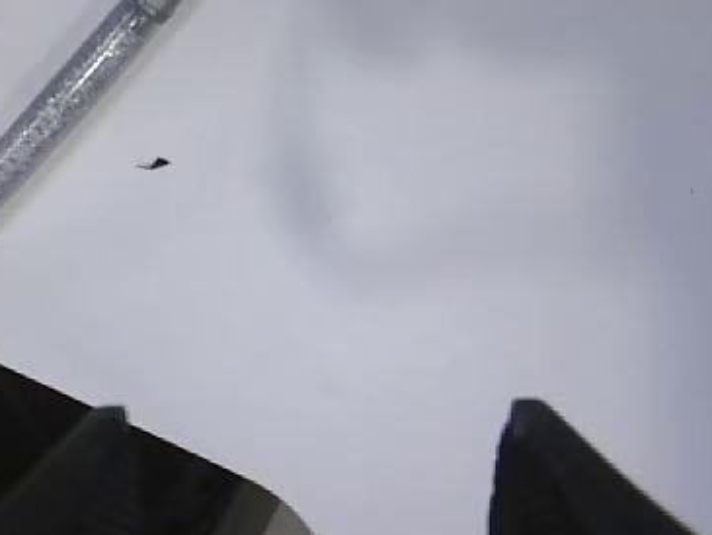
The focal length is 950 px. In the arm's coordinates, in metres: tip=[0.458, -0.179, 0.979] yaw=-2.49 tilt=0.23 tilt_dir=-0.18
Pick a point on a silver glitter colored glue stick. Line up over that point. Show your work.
Silver glitter colored glue stick: pixel (88, 75)
Spot straight below the gripper: (390, 158)
Offset right in the picture ≈ -0.094 m
Offset up in the picture ≈ 0.025 m
Picture right, in the arm's axes = (cos(yaw), sin(yaw)) = (cos(-2.49), sin(-2.49)) = (-0.795, -0.606)
Picture up, in the arm's axes = (-sin(yaw), cos(yaw)) = (0.606, -0.795)
Move = offset right * picture right + offset up * picture up = -0.094 * (-0.795, -0.606) + 0.025 * (0.606, -0.795) = (0.090, 0.037) m
Target = tip + move = (0.458, -0.179) + (0.090, 0.037) = (0.548, -0.142) m
Distance to move = sqrt(0.090^2 + 0.037^2) = 0.097 m
Lined up to begin with (within 0.02 m)? 0.097 >= 0.02, so no
